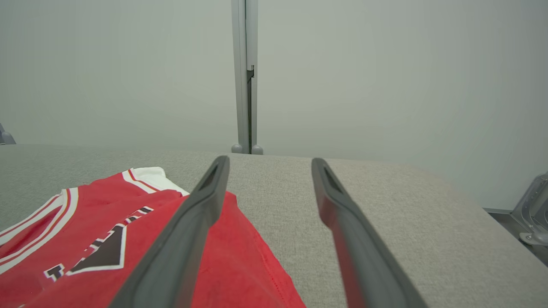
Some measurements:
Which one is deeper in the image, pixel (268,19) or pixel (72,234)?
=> pixel (268,19)
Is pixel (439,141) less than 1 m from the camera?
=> yes
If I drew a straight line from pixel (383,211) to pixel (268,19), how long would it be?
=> 0.526 m
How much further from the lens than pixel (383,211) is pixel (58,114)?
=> 0.437 m
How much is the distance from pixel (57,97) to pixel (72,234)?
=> 0.774 m
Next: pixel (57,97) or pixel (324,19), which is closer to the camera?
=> pixel (324,19)
